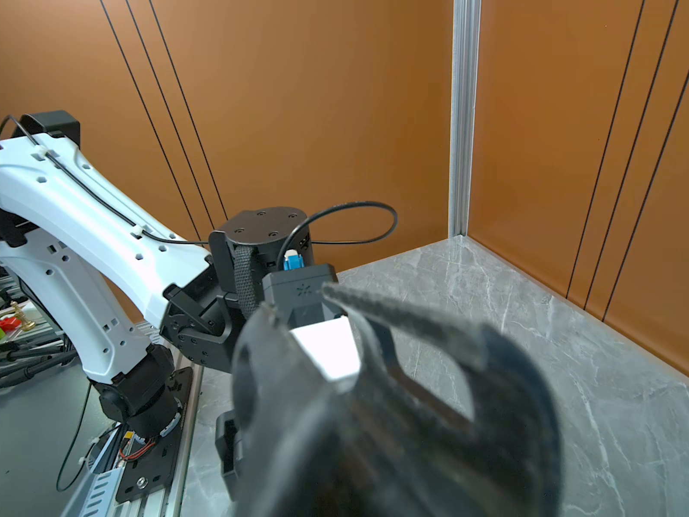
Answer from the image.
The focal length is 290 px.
- how far away is the point at column 537, row 261 from the point at column 204, row 67
Answer in cm. A rough figure will do. Digits only.
= 79
- Camera-to-point at column 537, row 261 range in cm? A rough figure will do. Digits only.
= 64
- Please determine how far apart the point at column 23, row 124 and the point at column 330, row 57 are. Answer in cm. A rough figure will do. Digits only.
= 51
- Give the depth of the point at column 204, row 67 relative to the camera. Answer in cm. A rough figure will do. Digits only.
= 55
- i need the depth for the point at column 113, row 27
Answer in cm. A rough figure will do. Digits only.
= 50
- So is the point at column 94, row 151 further from the camera than 100 cm, would you say?
= no
